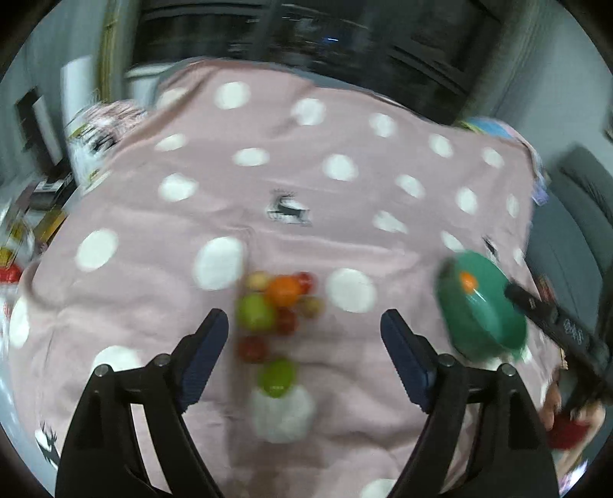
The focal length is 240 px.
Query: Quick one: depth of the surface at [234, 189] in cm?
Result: 39.1 cm
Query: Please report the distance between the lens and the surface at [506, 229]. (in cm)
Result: 53.6 cm
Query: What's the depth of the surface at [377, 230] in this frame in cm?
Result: 41.1 cm
